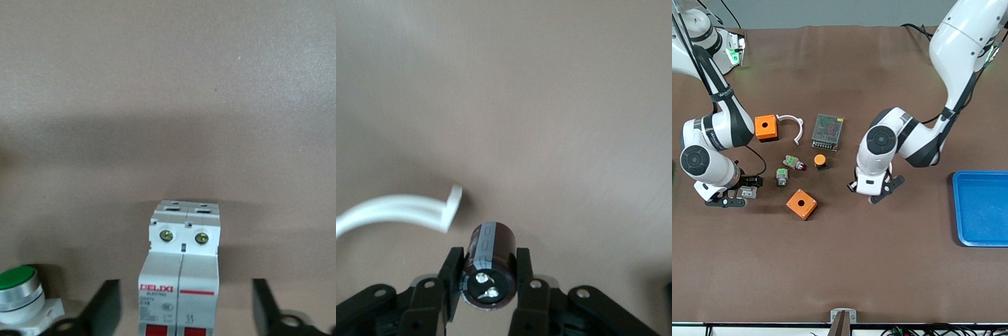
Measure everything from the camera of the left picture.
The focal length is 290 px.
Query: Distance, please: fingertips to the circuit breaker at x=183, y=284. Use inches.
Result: 1.4in
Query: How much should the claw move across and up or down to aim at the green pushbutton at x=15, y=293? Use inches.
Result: left: 4.2in, then down: 0.4in
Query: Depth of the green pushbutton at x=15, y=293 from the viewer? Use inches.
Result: 7.1in
